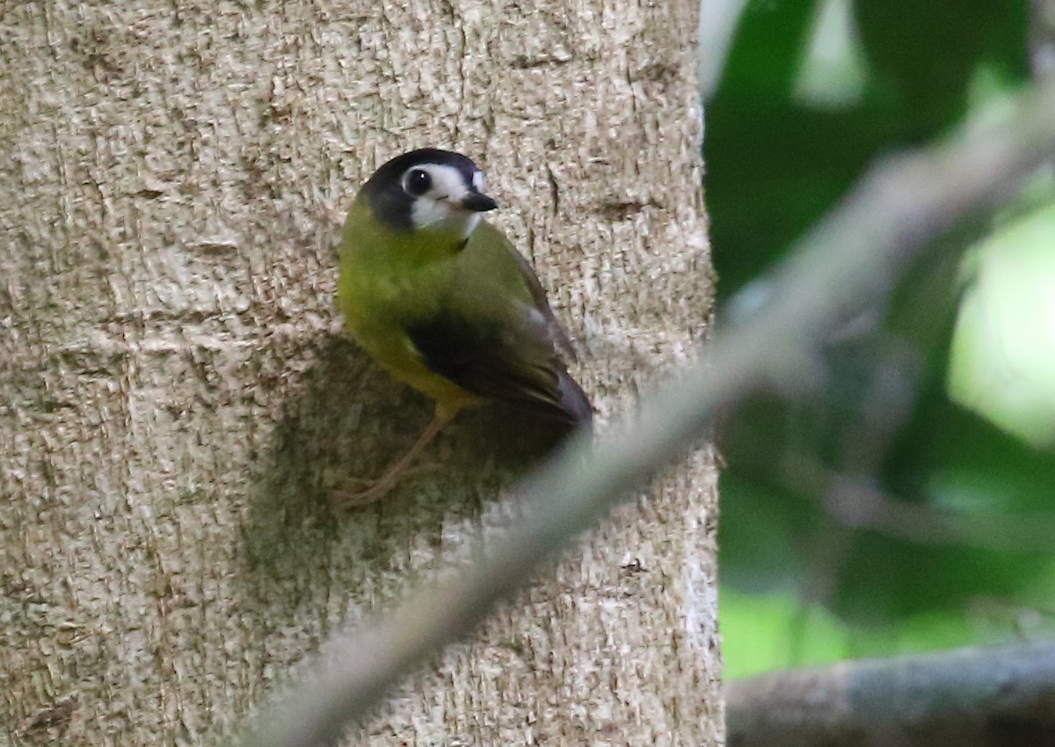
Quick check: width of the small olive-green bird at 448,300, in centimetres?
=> 5 cm
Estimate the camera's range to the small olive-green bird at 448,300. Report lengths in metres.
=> 0.50 m
